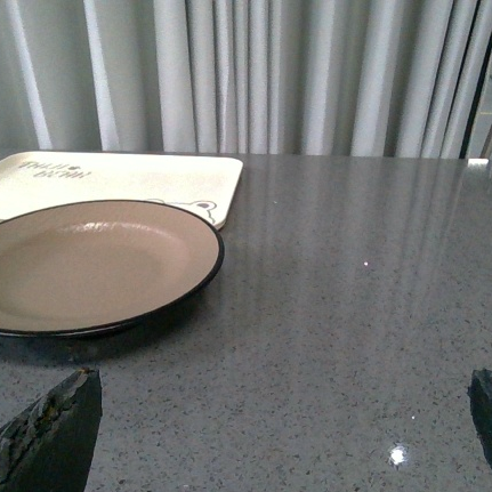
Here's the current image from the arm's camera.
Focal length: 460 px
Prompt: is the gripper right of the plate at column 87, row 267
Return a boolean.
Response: True

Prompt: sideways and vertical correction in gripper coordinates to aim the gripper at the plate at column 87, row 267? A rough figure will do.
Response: 0.15 meters left, 0.13 meters down.

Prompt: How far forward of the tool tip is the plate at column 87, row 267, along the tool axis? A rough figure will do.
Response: 0.28 meters.

